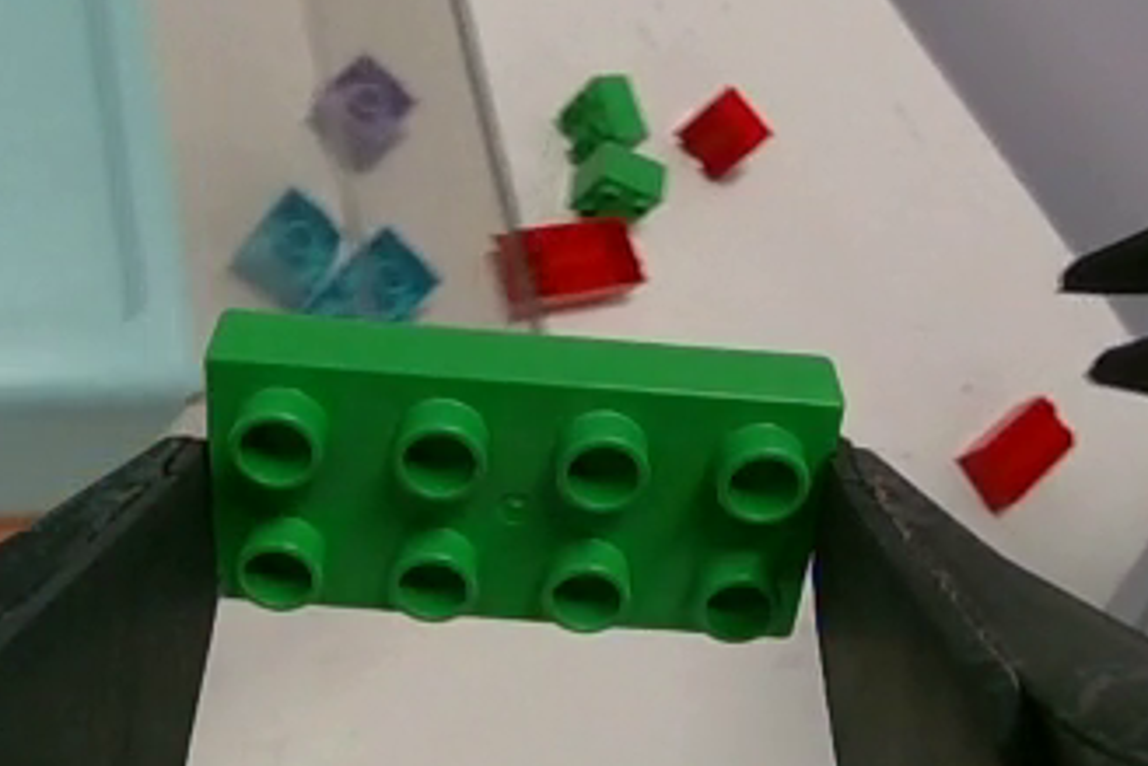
The small green brick seen at [603, 113] remains still. In the picture, must the green lego seen at [432, 473] travel down or up to get to it?
=> up
Judging by depth from the camera, is the green lego seen at [432, 473] farther or closer than the small green brick seen at [603, 113]?
=> closer
